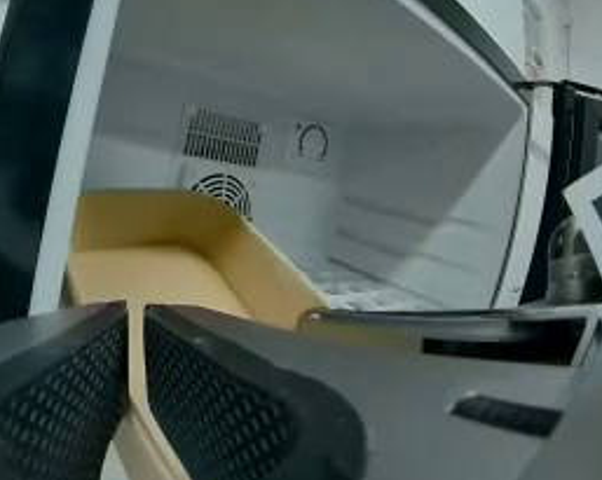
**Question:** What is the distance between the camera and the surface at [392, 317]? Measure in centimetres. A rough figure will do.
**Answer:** 14 cm.

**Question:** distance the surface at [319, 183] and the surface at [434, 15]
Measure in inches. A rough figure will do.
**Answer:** 11 in.

